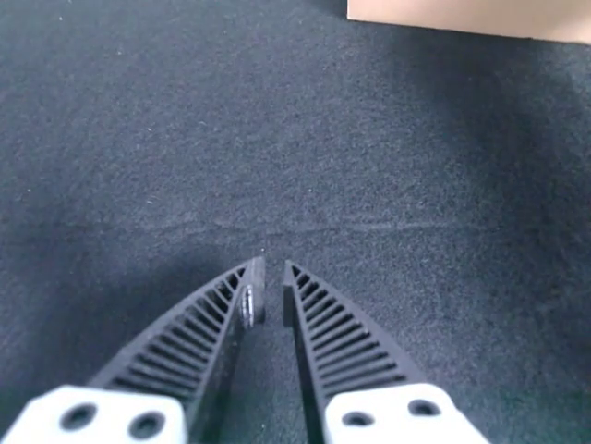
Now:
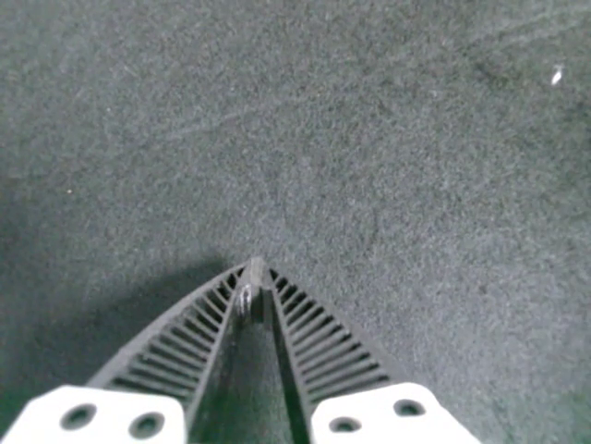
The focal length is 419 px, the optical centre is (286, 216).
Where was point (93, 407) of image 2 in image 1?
on the gripper
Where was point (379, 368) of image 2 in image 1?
on the gripper
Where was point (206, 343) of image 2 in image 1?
on the gripper
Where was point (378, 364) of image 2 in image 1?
on the gripper
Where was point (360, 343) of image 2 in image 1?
on the gripper
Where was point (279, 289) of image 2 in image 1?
on the gripper
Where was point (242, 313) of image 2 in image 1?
on the gripper
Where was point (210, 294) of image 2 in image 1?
on the gripper
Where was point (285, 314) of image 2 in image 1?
on the gripper
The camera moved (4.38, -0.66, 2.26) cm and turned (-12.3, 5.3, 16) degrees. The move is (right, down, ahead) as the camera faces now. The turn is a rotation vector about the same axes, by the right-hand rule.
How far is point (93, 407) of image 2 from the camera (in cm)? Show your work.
Same point in image 1: it moves with the camera, so can't triangulate
Estimated depth ~ 7.2 cm
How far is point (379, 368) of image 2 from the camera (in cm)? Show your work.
Same point in image 1: it moves with the camera, so can't triangulate
Estimated depth ~ 8.4 cm
